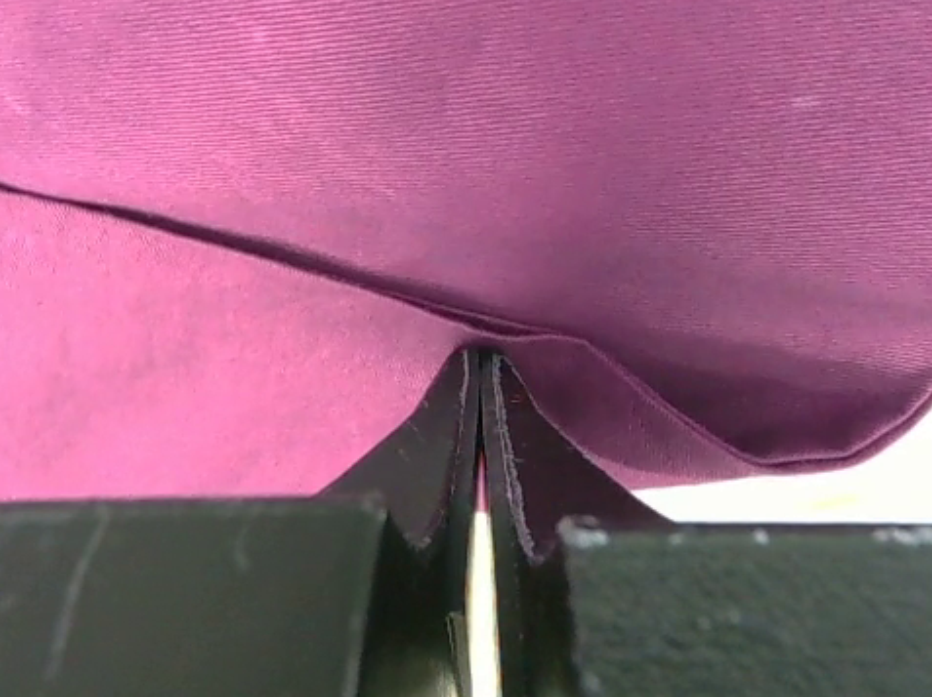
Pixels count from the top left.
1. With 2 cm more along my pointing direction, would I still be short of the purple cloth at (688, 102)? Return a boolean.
False
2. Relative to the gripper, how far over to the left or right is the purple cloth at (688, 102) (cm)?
3 cm right.
